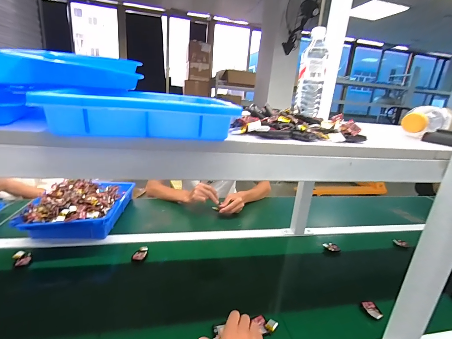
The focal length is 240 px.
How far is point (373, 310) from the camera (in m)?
0.60
